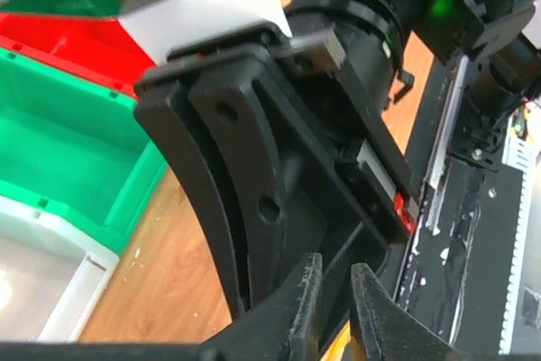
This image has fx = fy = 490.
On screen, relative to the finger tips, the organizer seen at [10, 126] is higher.
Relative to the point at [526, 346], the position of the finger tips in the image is higher.
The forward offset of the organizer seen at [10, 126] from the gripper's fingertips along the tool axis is 0.266 meters.
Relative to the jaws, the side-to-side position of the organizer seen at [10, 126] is 0.315 meters left.
